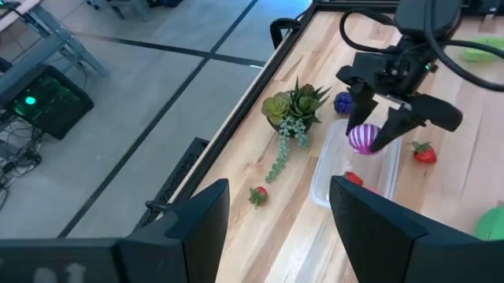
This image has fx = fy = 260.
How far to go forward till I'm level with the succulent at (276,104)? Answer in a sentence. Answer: In the pointing direction, the distance still to close between the jaws and the succulent at (276,104) is 41.5 cm.
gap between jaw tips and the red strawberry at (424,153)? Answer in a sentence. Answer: Right now, the red strawberry at (424,153) is 42.4 cm from the gripper tips.
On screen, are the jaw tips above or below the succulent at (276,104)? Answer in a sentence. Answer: The jaw tips appear below the succulent at (276,104) in the image.
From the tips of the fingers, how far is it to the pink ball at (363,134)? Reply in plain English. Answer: Distance from the fingertips to the pink ball at (363,134): 32.5 cm.
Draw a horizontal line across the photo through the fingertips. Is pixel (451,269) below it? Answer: Yes.
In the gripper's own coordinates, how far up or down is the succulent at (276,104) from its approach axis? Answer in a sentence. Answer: The TCP, moving up or down in the gripper frame to center on the succulent at (276,104), needs to go 4.6 cm down.
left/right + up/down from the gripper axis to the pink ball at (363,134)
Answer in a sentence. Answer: To center the pink ball at (363,134) on the tool axis, the gripper moves 15.6 cm right and 6.4 cm down.
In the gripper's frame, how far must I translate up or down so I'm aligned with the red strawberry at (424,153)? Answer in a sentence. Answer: The up/down move of the end effector in its own frame that lines it up with the red strawberry at (424,153) is 10.7 cm down.
